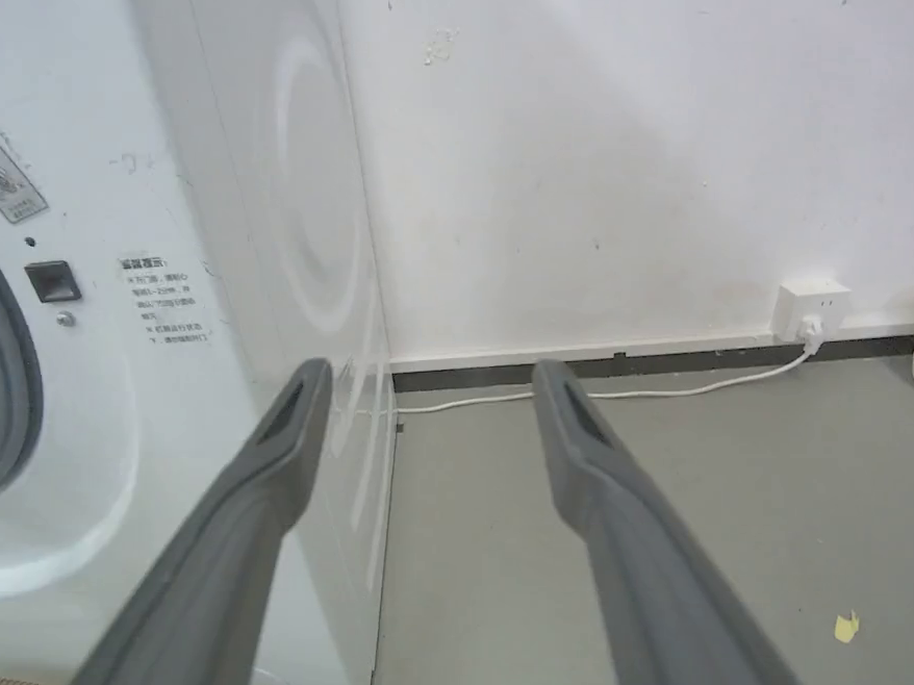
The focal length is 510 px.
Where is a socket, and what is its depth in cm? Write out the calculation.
Location: (808, 296)
Edges: (775, 310), (847, 310)
Size in pixels = 847 - 775 = 72 px
True size ≈ 10.9 cm
Depth = focal length × true size / size in pixels = 510 × 10.9 / 72 = 77.2 cm
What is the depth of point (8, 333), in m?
0.283
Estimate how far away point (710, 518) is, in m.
0.648
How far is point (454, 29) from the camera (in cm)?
65.6
